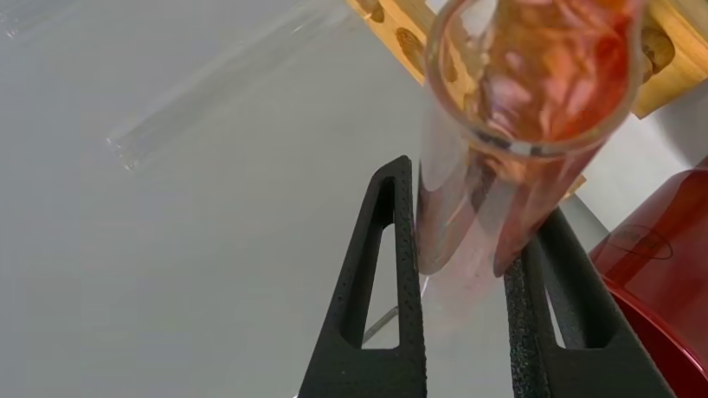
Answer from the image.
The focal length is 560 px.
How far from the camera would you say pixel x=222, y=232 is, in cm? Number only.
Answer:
40.7
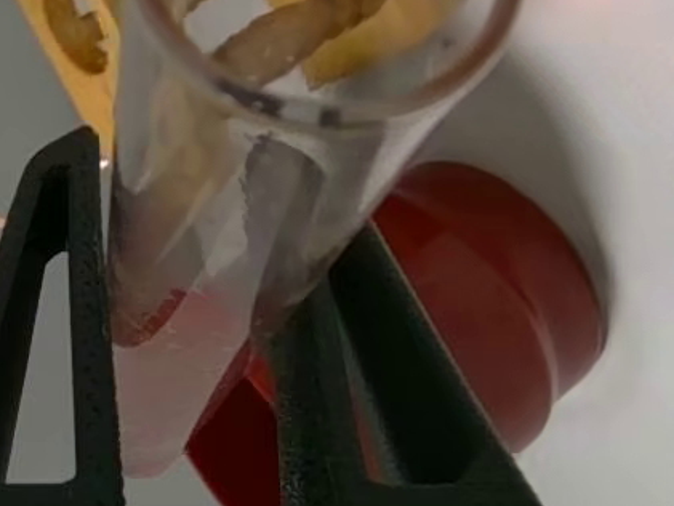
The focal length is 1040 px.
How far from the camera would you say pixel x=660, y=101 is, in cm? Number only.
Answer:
23.1
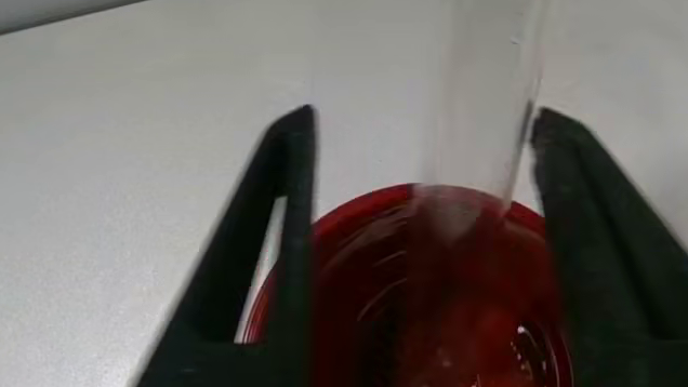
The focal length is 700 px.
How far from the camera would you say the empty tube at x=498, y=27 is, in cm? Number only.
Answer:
26.7
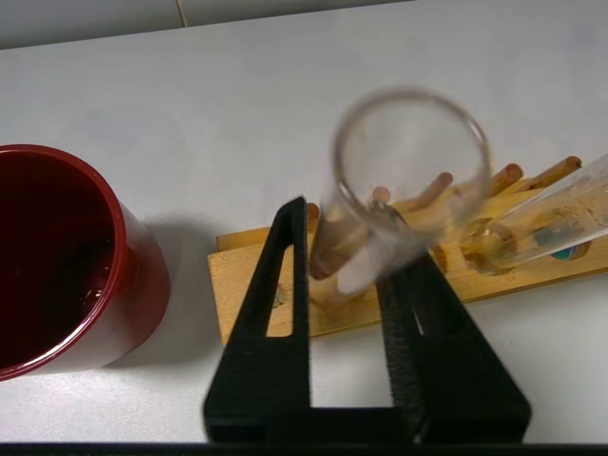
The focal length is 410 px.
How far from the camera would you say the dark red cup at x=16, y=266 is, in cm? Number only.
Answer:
19.2
